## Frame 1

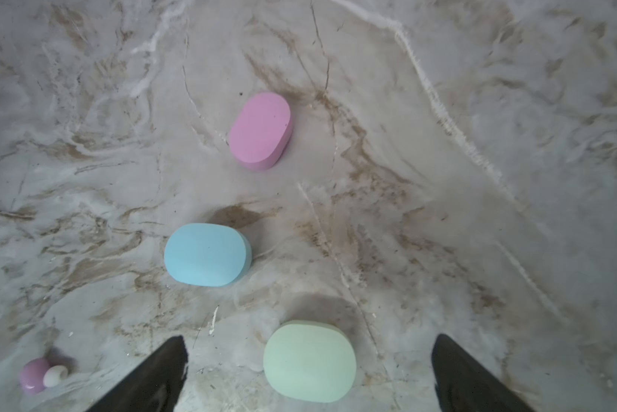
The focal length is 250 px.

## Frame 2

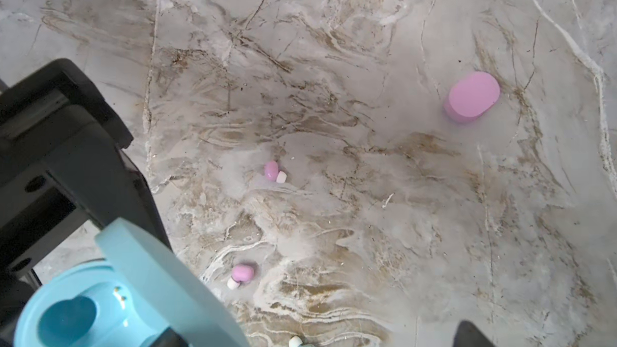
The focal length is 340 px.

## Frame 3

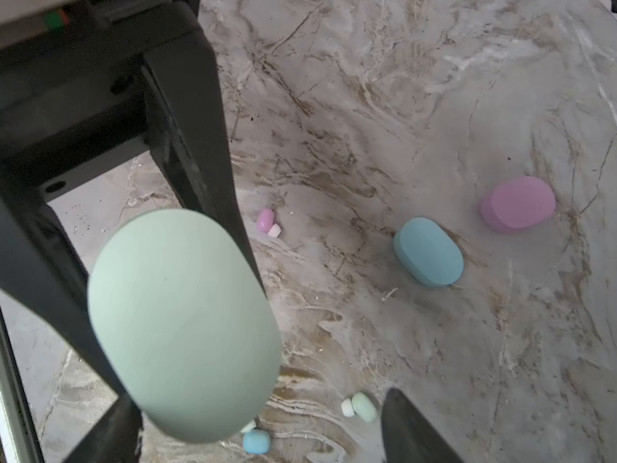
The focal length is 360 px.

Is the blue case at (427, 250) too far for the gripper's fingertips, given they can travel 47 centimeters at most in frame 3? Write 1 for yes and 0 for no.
0
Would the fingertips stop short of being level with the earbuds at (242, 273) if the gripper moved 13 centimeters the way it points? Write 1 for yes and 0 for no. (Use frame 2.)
1
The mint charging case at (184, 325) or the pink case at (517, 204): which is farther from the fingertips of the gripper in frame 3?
The pink case
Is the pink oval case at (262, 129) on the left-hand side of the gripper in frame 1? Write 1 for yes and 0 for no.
1
